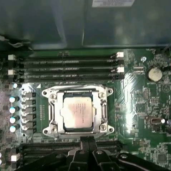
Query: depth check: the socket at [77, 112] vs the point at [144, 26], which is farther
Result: I think the socket at [77, 112].
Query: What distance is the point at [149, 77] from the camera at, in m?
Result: Maybe 0.207 m.
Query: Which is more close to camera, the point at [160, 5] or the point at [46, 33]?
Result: It's the point at [160, 5].
